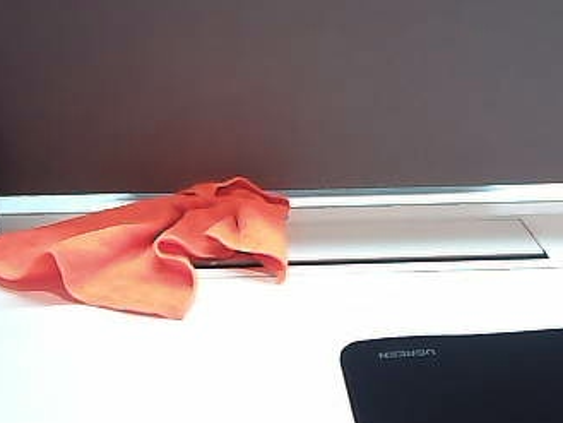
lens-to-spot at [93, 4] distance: 0.678 meters
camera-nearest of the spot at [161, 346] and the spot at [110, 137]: the spot at [161, 346]
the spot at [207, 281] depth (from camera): 0.606 meters
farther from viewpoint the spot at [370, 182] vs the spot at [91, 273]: the spot at [370, 182]
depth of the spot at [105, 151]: 0.730 meters
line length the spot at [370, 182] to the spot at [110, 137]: 0.242 meters
